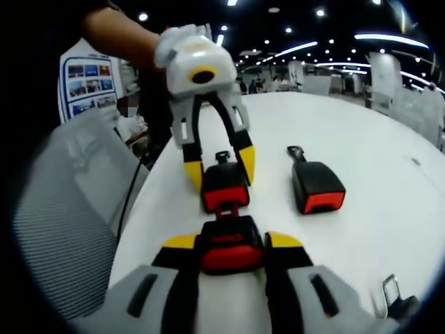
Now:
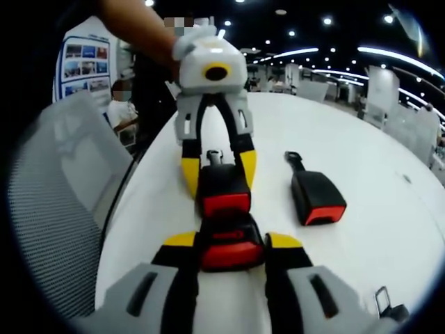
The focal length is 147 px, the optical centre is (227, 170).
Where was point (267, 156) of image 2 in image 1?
[269, 153]
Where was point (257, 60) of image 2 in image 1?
[259, 61]
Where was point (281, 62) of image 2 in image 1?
[283, 60]
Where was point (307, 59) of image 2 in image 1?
[308, 54]
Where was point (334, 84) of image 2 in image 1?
[338, 76]
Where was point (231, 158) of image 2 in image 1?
[235, 158]
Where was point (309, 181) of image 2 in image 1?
[307, 170]
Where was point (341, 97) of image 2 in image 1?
[347, 89]
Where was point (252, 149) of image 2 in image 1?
[250, 144]
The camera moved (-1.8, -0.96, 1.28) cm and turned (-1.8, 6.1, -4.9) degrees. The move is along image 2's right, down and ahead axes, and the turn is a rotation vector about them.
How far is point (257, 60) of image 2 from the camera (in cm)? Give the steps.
Match in image 1: (259, 61)
Lens distortion: too large to triangulate
Depth by eye: about 464.4 cm
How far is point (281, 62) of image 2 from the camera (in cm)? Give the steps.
Match in image 1: (283, 60)
Lens distortion: too large to triangulate
Depth by eye: about 439.4 cm
